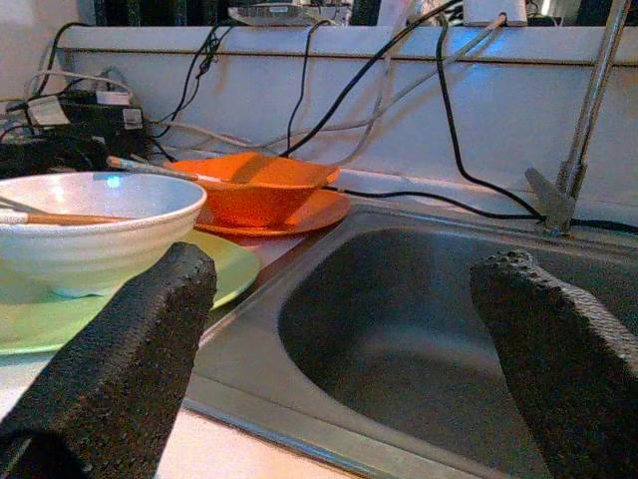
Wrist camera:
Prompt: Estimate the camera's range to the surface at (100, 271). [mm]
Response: 251

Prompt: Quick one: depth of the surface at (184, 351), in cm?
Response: 7.7

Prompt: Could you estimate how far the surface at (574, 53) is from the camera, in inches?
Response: 17.5

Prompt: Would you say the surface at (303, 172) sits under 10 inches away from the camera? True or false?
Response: false

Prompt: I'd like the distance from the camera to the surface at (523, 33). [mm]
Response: 459

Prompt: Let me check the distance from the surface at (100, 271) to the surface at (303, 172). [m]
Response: 0.305

